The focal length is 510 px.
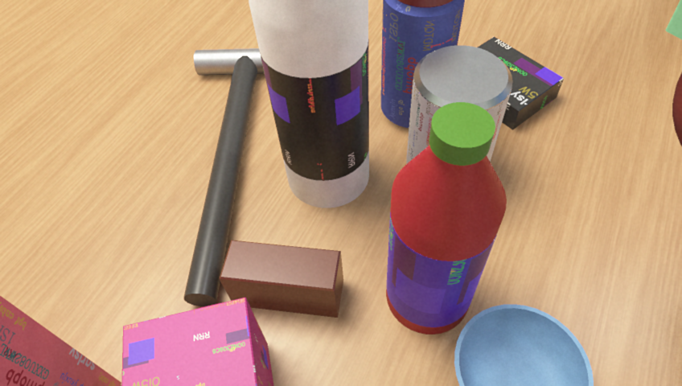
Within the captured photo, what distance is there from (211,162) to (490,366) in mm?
306

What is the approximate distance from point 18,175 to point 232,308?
0.318 metres

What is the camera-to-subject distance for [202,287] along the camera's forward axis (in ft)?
1.258

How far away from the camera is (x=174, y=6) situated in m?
0.645

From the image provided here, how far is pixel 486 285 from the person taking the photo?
400 mm

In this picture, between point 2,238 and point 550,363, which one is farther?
point 2,238

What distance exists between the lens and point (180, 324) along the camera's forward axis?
0.305 m

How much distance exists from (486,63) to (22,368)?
360 millimetres

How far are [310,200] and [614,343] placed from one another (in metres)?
0.260

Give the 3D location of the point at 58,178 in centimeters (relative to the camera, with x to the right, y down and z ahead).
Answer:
(-27.0, -1.3, 48.6)

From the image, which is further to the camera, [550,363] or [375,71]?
[375,71]

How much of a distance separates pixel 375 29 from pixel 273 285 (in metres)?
0.363

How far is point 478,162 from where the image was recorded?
251 mm

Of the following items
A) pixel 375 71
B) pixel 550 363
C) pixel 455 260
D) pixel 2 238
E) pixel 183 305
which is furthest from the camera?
pixel 375 71

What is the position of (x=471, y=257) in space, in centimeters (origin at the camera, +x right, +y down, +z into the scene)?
(7.4, 3.7, 28.7)

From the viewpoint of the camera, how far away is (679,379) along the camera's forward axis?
0.352 meters

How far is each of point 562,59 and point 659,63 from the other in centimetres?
9.9

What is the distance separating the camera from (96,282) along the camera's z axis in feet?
1.372

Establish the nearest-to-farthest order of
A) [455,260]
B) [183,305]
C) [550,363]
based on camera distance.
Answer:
[455,260] < [550,363] < [183,305]

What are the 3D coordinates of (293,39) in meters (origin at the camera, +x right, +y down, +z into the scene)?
(-0.028, -0.093, 0.306)

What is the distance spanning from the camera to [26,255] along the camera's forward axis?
0.437 metres

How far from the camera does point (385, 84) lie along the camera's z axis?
473 millimetres

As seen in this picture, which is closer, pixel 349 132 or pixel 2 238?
pixel 349 132
